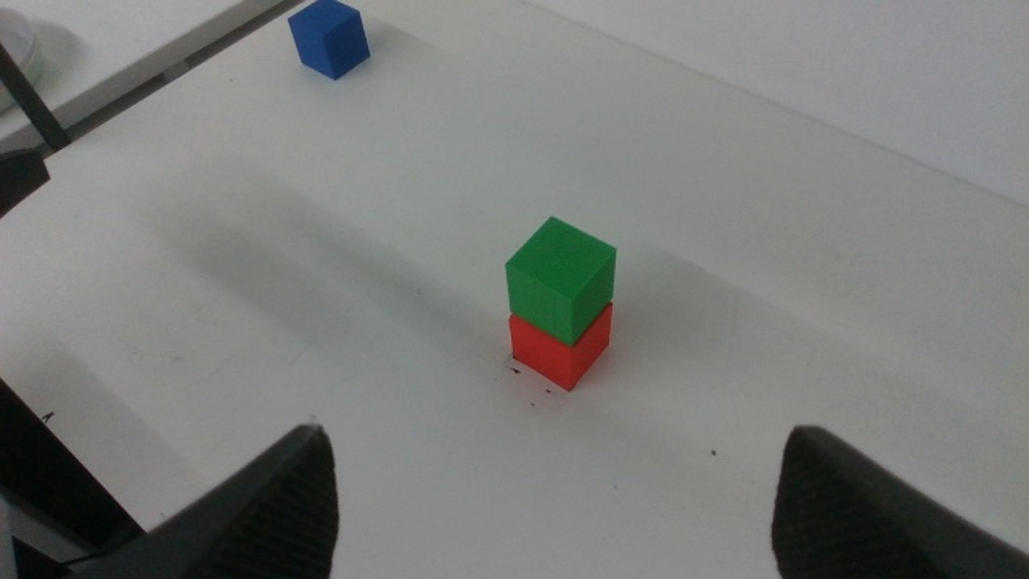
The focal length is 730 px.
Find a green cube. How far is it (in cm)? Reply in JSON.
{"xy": [563, 264], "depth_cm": 43.0}
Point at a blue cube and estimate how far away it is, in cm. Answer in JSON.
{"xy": [327, 26], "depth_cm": 67.8}
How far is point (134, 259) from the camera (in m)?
0.58
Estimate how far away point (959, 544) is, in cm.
8.1
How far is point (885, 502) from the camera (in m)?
0.09
